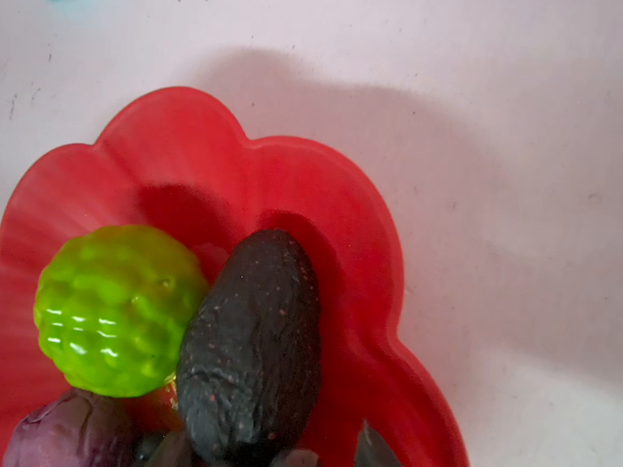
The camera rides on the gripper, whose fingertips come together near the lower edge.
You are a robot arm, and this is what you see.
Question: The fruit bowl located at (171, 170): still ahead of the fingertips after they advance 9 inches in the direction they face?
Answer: No.

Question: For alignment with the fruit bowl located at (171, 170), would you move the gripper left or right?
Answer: Left.

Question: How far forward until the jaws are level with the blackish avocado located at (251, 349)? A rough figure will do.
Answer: Approx. 4 centimetres.

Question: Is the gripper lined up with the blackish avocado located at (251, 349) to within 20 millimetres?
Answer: Yes.

